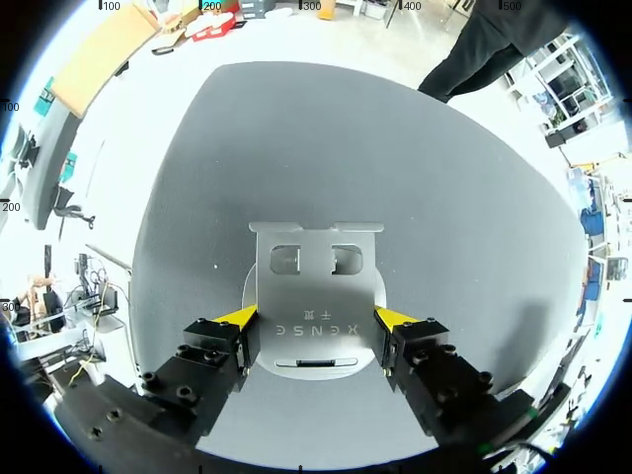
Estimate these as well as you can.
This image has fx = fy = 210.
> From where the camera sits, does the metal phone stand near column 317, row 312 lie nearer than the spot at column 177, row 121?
yes
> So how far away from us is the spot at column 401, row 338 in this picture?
Depth: 69 mm.
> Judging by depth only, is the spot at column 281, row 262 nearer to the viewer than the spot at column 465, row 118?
yes
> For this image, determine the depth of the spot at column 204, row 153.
It's about 176 mm away.
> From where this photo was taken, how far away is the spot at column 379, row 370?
It's about 171 mm away.
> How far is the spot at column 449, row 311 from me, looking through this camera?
Approximately 181 mm.
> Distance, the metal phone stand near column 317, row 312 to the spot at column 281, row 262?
Just about 31 mm.
